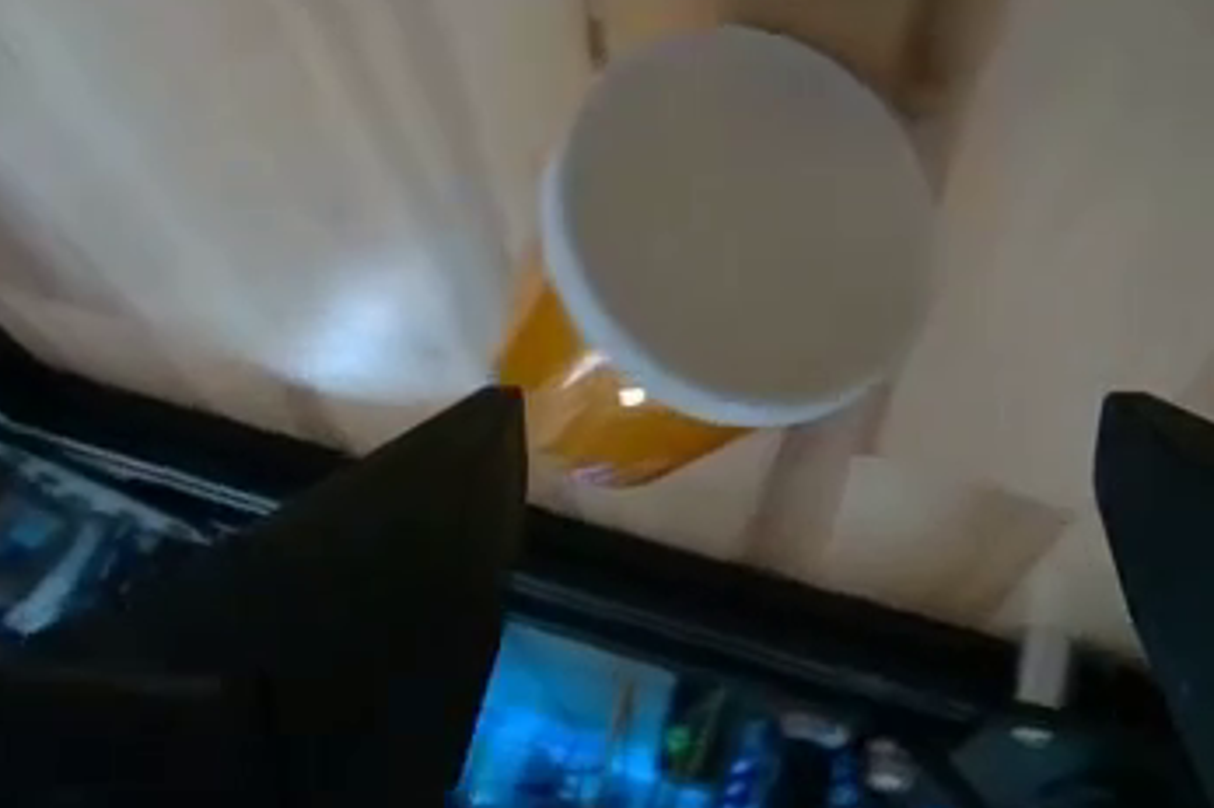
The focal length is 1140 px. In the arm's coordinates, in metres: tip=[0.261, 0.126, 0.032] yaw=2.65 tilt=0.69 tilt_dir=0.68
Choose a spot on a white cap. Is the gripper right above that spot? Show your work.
White cap: at (739, 218)
Going straight down, the gripper lands at: (866, 348)
Offset right in the picture: about -0.015 m
Offset up in the picture: about 0.009 m
Picture right, in the arm's axes = (cos(yaw), sin(yaw)) = (cos(2.65), sin(2.65)) = (-0.882, 0.472)
Picture up, in the arm's axes = (-sin(yaw), cos(yaw)) = (-0.472, -0.882)
Move = offset right * picture right + offset up * picture up = -0.015 * (-0.882, 0.472) + 0.009 * (-0.472, -0.882) = (0.009, -0.015) m
Goal = tip + move = (0.261, 0.126) + (0.009, -0.015) = (0.270, 0.111) m
Distance to move = sqrt(0.009^2 + (-0.015)^2) = 0.017 m
Lined up (within 0.02 m)? 0.017 < 0.02, so yes
